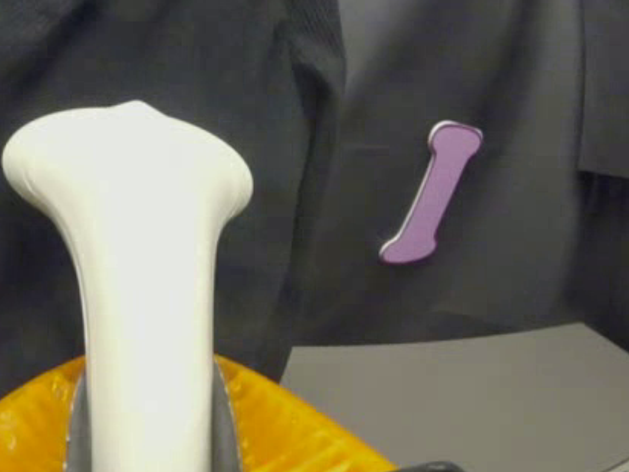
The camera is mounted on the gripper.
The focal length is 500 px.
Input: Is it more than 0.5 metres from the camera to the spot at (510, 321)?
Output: Yes.
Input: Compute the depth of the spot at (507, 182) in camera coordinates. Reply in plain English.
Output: Close to 0.922 metres.
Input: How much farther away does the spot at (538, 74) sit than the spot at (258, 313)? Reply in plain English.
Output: 0.602 metres more distance.
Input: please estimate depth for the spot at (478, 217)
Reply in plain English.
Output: Close to 0.944 metres.
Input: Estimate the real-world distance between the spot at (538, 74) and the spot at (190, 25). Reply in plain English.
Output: I get 0.846 metres.
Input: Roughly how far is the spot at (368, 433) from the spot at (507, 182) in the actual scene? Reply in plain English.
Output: 0.677 metres
